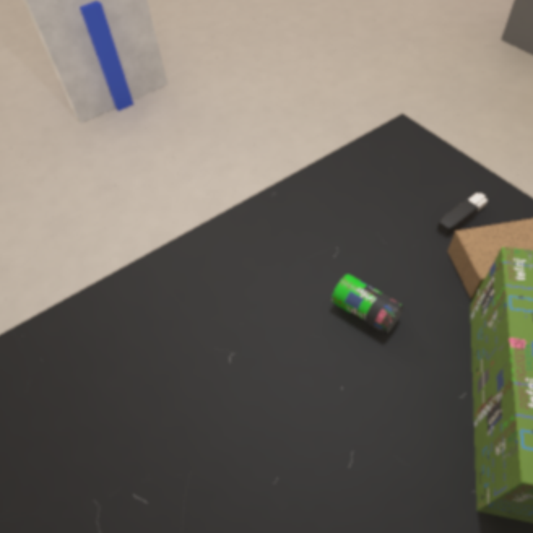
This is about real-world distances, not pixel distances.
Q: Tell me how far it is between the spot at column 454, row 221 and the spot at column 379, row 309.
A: 4.9 inches.
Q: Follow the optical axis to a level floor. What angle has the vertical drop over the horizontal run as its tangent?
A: 53 deg.
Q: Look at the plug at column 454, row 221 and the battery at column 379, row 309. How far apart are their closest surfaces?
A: 3.8 inches.
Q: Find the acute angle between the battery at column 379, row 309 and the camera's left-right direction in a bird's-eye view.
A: 39 deg.
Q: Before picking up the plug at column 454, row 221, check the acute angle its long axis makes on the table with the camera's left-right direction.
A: 39 deg.
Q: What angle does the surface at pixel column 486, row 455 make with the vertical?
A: 0 deg.
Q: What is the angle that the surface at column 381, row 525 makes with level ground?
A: 0 deg.
